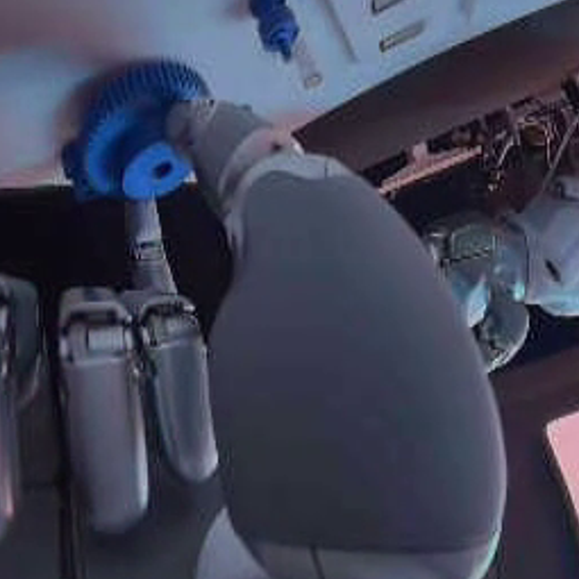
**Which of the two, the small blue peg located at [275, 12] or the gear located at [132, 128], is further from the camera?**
The gear is more distant.

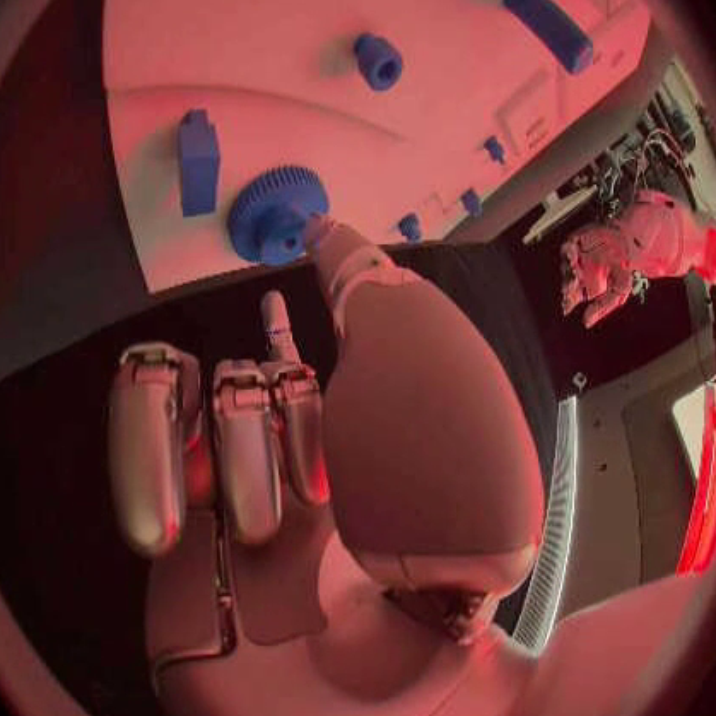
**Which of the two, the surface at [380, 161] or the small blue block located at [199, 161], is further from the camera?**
The surface at [380, 161] is more distant.

